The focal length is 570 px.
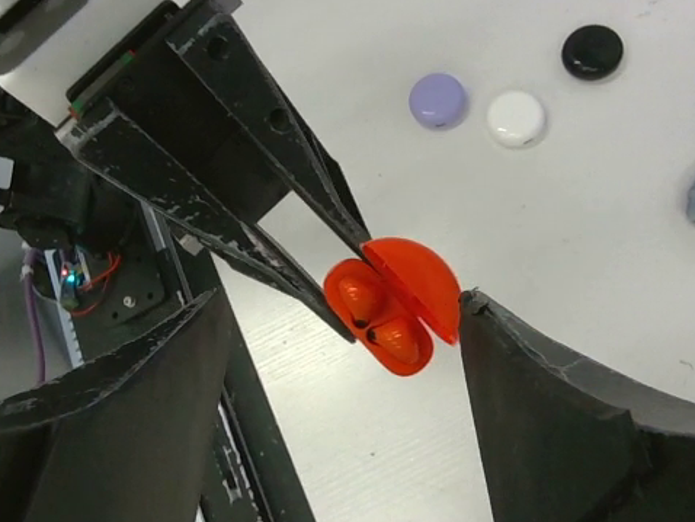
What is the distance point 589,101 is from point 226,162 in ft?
1.21

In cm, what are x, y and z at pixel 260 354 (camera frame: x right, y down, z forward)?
(-7.6, 8.1, 50.2)

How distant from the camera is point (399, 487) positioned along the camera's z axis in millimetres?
447

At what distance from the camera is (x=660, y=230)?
43.8 centimetres

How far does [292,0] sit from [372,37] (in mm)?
103

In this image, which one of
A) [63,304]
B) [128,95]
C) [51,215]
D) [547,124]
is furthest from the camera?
[63,304]

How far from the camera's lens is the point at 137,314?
530mm

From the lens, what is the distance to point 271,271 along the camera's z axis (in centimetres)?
21.0

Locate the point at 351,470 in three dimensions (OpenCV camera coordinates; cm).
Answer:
(0.3, 16.7, 45.9)

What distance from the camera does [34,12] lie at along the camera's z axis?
0.16 metres

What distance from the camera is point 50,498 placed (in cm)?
6.2

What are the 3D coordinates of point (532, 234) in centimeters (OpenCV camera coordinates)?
(15.2, -2.2, 46.3)

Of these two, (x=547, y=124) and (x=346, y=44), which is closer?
(x=547, y=124)

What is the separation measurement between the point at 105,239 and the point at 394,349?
1.341 ft

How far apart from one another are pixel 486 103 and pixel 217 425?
0.37m

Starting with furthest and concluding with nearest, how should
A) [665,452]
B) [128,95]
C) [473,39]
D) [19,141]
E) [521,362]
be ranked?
1. [473,39]
2. [19,141]
3. [128,95]
4. [521,362]
5. [665,452]

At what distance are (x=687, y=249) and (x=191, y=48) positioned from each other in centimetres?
40.4

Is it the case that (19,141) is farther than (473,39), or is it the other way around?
(473,39)

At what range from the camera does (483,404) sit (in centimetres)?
12.6

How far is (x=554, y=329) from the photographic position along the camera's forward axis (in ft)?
1.45

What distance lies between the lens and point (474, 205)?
48.1 centimetres

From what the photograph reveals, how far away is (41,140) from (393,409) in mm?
316
